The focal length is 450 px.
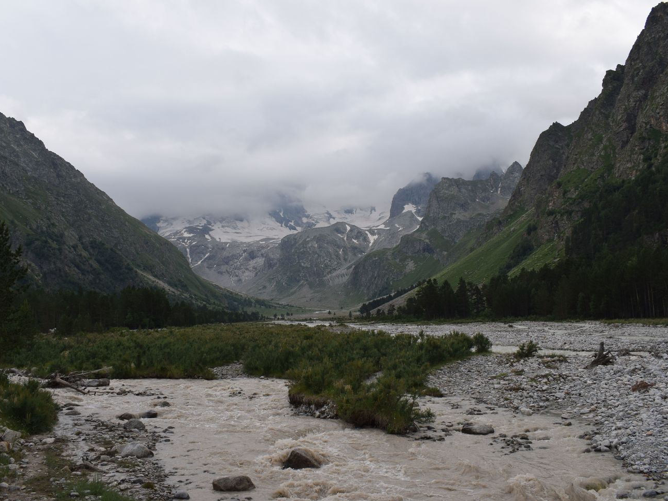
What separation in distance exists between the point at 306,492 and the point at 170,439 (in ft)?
28.5

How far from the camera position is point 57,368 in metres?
39.4

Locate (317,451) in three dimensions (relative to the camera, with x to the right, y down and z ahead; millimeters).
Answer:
(-665, 7907, 17472)

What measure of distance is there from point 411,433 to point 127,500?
39.7ft

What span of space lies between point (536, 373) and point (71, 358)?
4173cm

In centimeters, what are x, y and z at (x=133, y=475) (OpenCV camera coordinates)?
(-662, 743, 1447)

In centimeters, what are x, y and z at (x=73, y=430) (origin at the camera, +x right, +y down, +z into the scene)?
(-1197, 827, 2007)

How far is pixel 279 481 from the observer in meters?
14.6

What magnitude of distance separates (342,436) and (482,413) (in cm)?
787

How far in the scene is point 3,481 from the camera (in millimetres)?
12753

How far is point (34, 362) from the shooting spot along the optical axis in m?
43.2

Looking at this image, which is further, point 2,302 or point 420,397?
point 2,302

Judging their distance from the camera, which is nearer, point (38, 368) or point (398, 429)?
point (398, 429)

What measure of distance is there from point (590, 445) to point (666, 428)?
2.57 metres

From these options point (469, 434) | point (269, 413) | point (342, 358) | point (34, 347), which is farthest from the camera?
point (34, 347)

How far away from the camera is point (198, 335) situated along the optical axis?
65810 mm

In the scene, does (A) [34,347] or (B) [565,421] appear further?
(A) [34,347]

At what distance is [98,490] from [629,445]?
17.4m

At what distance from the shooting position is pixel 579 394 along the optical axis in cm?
2416

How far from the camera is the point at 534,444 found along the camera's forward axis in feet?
57.3

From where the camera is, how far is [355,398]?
2201cm

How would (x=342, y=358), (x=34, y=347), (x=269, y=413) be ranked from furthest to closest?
(x=34, y=347) → (x=342, y=358) → (x=269, y=413)

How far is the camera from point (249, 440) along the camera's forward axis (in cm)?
1947
